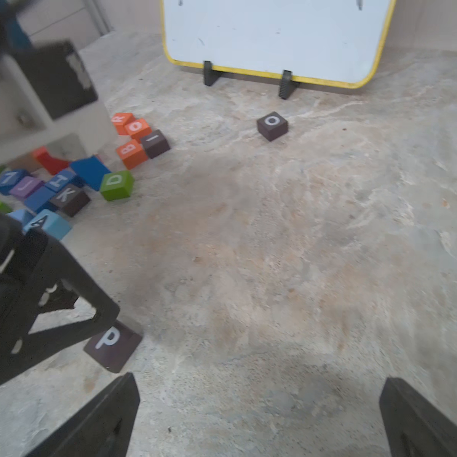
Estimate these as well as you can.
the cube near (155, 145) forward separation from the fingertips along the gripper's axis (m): 0.297
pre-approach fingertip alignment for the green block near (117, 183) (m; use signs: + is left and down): (0.171, -0.010)
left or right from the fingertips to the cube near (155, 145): left
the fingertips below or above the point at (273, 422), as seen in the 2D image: above
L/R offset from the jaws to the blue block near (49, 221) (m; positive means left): 0.230
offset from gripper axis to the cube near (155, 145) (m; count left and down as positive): (0.140, -0.043)
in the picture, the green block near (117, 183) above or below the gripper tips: above
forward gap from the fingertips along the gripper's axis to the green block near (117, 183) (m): 0.240
